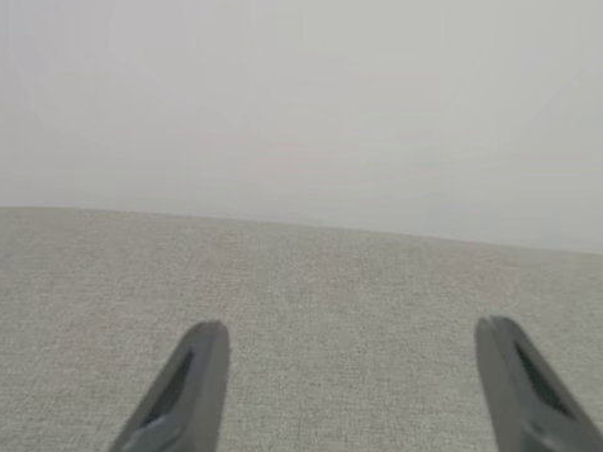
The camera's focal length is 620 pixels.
I want to know how far the spot at pixel (17, 389) is from the spot at pixel (599, 51).
A. 37.3cm
B. 59.7cm
=> B.
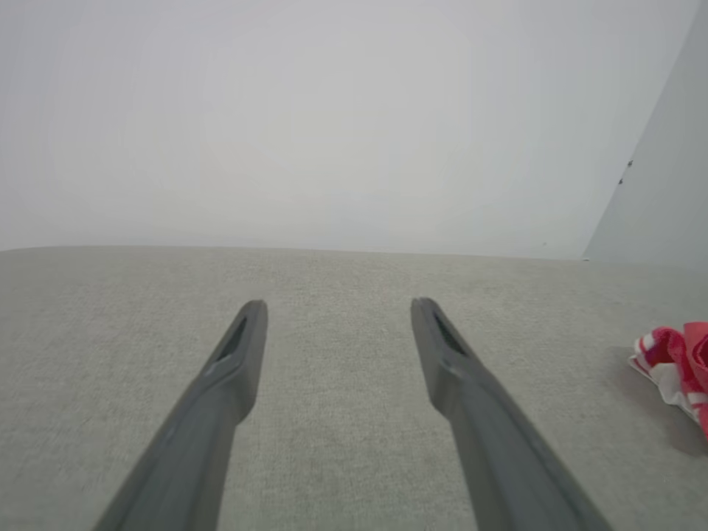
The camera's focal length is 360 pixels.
I want to know how far the spot at pixel (135, 209) is from the spot at pixel (590, 479).
A. 16.3cm
B. 62.7cm
C. 31.9cm
D. 123.0cm
=> B.
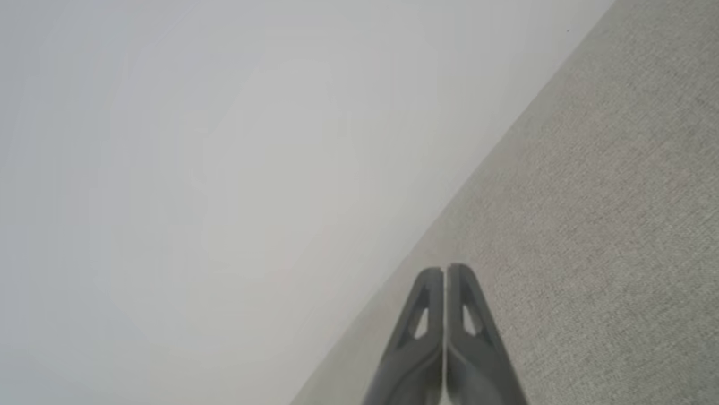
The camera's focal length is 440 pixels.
I want to know how far the spot at pixel (672, 379) is from the spot at pixel (671, 265).
A. 10.5cm
B. 4.8cm
=> B.
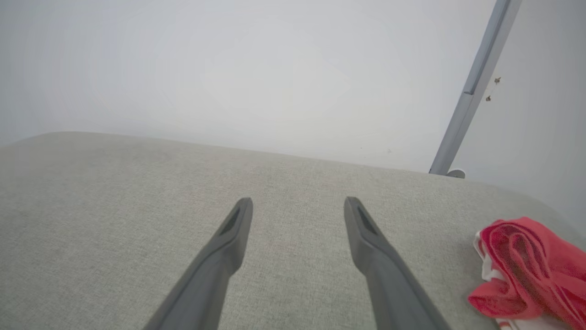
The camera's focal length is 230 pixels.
I want to know how far the spot at pixel (465, 66) is from the spot at pixel (395, 145).
A. 21.1cm
B. 65.6cm
C. 37.2cm
D. 12.0cm
=> A.
